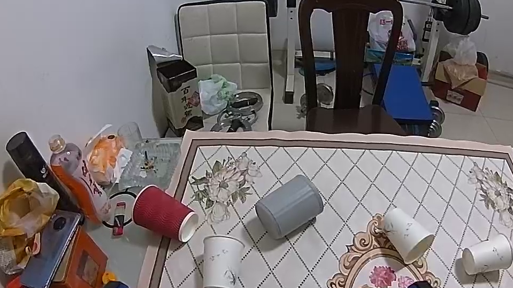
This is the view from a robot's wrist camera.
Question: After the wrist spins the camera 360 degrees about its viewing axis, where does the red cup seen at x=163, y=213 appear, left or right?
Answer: Left

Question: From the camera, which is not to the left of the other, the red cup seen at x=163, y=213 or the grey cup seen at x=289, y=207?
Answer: The grey cup

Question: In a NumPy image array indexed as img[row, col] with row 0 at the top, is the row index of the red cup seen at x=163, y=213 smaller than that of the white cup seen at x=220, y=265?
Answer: Yes

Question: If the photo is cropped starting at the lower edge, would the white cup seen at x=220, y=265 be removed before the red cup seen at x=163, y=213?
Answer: Yes

